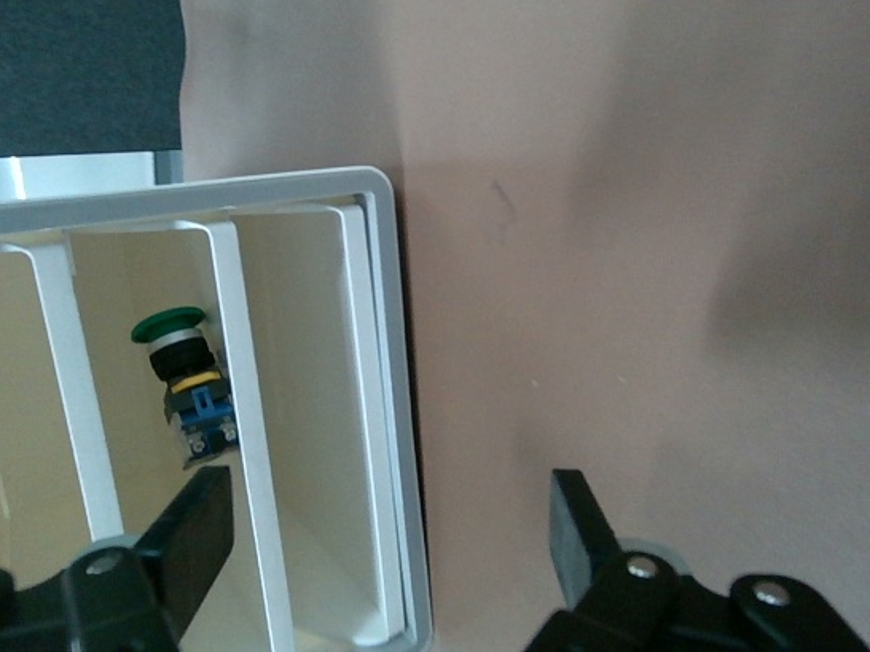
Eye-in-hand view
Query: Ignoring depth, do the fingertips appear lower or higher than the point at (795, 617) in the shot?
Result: higher
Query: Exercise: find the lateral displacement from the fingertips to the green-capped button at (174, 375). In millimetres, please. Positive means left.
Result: 120
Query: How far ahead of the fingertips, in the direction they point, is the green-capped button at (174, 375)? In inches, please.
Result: 6.0
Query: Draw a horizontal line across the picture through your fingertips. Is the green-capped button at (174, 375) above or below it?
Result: above
